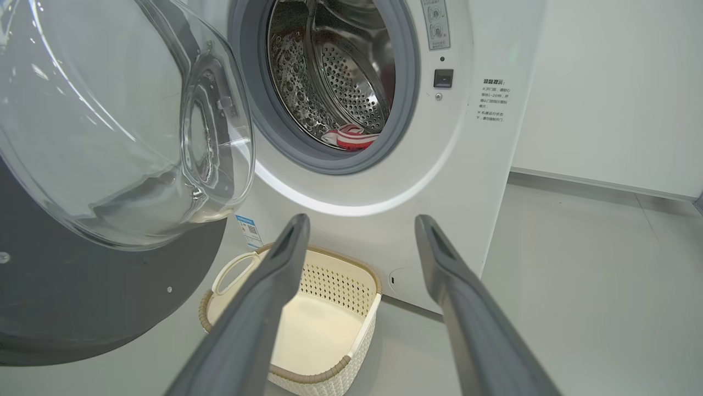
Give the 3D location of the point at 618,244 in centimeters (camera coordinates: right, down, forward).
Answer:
(72.8, 7.8, 70.6)

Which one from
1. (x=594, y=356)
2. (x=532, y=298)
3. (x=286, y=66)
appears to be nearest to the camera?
(x=594, y=356)

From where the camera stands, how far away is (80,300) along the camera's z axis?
0.216m

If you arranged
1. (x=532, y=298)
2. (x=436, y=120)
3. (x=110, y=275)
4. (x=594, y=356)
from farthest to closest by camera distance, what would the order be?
(x=532, y=298)
(x=594, y=356)
(x=436, y=120)
(x=110, y=275)

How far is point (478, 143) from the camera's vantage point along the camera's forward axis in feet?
1.088

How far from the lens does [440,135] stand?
0.363m

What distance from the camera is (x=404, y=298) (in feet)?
1.877

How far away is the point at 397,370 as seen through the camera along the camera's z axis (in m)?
0.490

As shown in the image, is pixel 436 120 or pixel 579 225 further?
pixel 579 225

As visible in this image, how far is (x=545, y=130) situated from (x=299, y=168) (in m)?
0.762

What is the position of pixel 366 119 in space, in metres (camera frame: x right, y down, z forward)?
(0.046, -0.282, 0.790)

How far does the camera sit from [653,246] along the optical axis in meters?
0.687

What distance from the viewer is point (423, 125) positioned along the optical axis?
367 mm

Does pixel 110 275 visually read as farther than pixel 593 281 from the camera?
No

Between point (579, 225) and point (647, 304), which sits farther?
point (579, 225)

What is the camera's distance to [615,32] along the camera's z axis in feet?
2.006

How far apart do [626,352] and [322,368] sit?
576 millimetres

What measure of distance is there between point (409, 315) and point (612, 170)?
76.8 cm

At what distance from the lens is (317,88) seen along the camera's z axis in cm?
78.7

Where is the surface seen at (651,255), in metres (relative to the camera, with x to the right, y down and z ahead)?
(0.783, 0.103, 0.664)

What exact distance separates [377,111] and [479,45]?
1.652ft

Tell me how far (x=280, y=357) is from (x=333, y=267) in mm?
198

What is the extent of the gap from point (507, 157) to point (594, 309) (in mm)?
490
